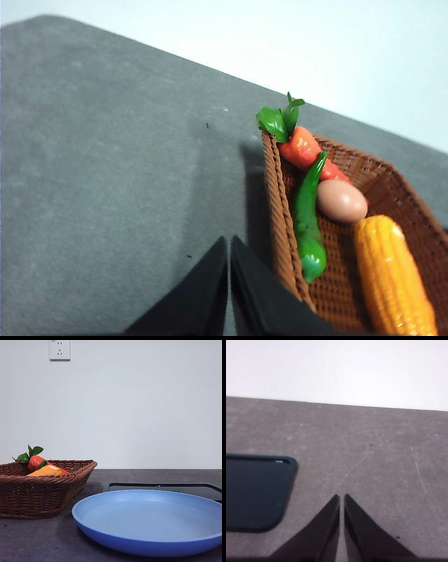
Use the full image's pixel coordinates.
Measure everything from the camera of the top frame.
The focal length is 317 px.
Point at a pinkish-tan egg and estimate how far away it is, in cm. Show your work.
Location: (341, 202)
Endpoints: (342, 180), (342, 222)
Size in the image = 222 - 180 = 42 px
Real size ~ 4.6 cm
Distance from the camera = focal length * real size / size in the image = 317 * 4.6 / 42 = 34.7 cm
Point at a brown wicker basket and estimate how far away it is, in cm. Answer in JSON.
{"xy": [393, 182], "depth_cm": 41.4}
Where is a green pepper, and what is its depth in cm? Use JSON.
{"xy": [307, 223], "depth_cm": 29.7}
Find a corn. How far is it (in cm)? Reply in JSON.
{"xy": [394, 276], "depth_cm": 25.5}
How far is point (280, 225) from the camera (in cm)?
24.0
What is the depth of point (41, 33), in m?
0.531
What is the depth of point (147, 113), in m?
0.439
